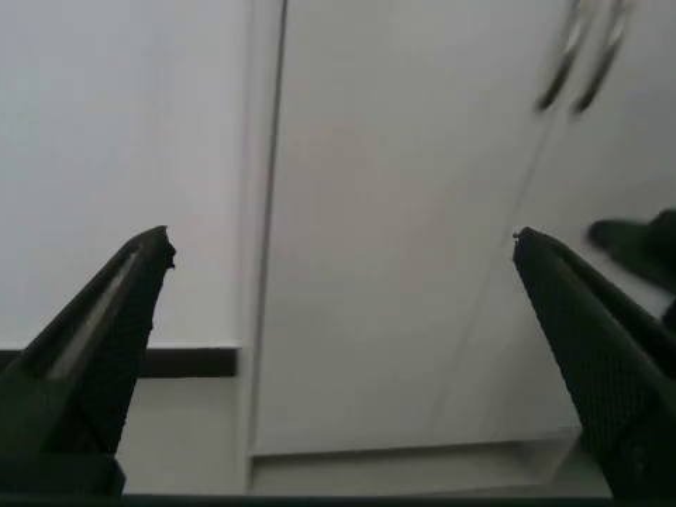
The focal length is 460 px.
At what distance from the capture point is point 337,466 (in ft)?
2.099

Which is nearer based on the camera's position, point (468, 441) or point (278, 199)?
point (278, 199)

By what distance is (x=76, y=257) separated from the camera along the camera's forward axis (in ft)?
1.924

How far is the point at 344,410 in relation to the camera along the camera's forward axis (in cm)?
51.7

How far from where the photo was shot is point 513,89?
1.160ft

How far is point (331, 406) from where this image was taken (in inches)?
19.94

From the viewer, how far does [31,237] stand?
1.832ft

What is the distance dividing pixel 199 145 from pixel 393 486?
53.0 centimetres

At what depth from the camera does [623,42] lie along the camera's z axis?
354mm

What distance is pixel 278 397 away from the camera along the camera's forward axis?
47.6 cm

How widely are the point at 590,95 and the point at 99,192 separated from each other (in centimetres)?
53.3

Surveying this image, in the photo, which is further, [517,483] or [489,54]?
[517,483]

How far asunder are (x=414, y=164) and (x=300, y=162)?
93 mm

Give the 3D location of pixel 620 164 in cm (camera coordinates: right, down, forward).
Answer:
(24.4, -7.8, 40.9)

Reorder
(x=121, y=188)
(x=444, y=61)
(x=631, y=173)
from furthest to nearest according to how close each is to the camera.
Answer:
(x=121, y=188)
(x=631, y=173)
(x=444, y=61)

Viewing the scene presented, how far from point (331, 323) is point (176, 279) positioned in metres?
0.300

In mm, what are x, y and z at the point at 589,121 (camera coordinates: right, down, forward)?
(203, -107, 382)

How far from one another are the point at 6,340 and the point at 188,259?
29.2cm

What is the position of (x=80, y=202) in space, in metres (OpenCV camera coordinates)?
(-0.326, -0.065, 0.553)

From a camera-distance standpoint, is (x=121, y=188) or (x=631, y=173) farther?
(x=121, y=188)

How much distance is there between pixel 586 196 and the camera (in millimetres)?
420

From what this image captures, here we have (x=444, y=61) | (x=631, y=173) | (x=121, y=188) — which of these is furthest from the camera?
(x=121, y=188)

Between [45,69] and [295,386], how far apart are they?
440 millimetres
